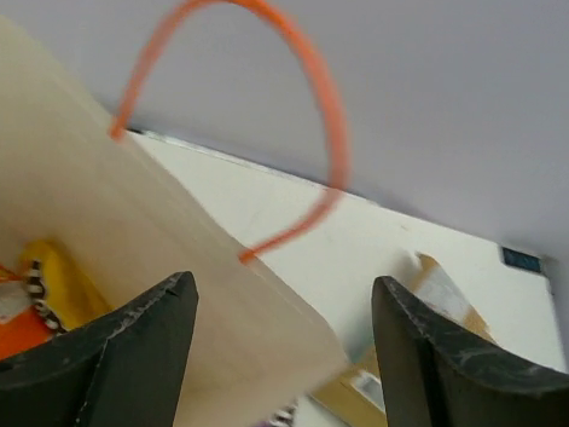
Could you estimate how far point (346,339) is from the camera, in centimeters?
It's about 53.5 centimeters away.
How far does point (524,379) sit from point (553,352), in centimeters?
About 78.1 centimeters, straight-line.
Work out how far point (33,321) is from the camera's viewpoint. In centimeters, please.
Depth: 33.4 centimeters.
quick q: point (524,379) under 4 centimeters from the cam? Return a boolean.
false
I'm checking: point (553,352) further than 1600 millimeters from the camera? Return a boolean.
false
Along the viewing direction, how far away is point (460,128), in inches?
Its depth is about 19.6 inches.
